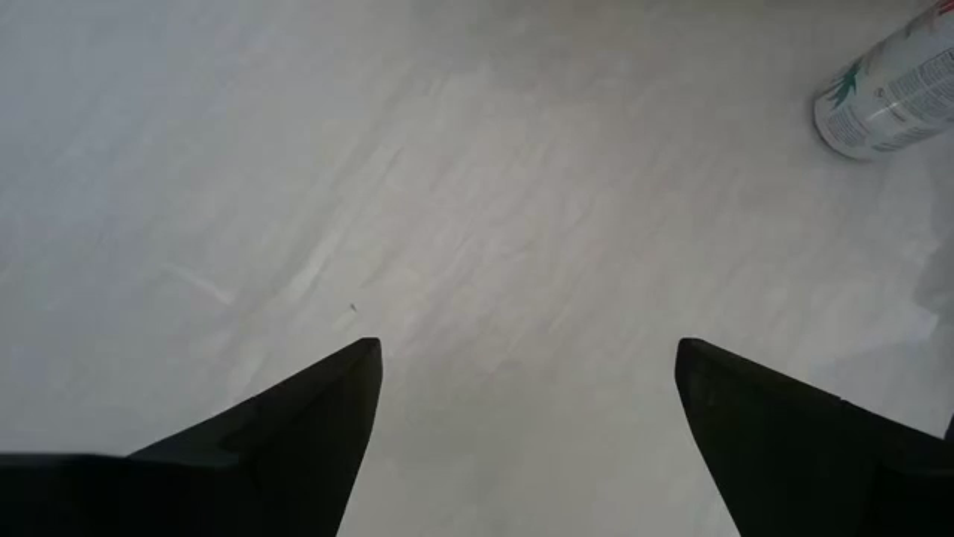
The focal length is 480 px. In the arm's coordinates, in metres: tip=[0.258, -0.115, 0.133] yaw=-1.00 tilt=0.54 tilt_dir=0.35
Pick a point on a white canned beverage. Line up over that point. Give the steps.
White canned beverage: pixel (886, 102)
Where the gripper would land: (466, 359)
Error right in the picture ≈ 0.203 m
Error up in the picture ≈ 0.127 m
Picture right, in the arm's axes = (cos(yaw), sin(yaw)) = (cos(-1.00), sin(-1.00)) = (0.540, -0.841)
Picture up, in the arm's axes = (-sin(yaw), cos(yaw)) = (0.841, 0.540)
Move = error right × picture right + error up × picture up = 0.203 × (0.540, -0.841) + 0.127 × (0.841, 0.540) = (0.216, -0.102) m
Goal = tip + move = (0.258, -0.115) + (0.216, -0.102) = (0.474, -0.217) m
Distance to move = √(0.216² + (-0.102)²) = 0.239 m
Lined up already (within 0.02 m)? 0.239 ≥ 0.02, so no
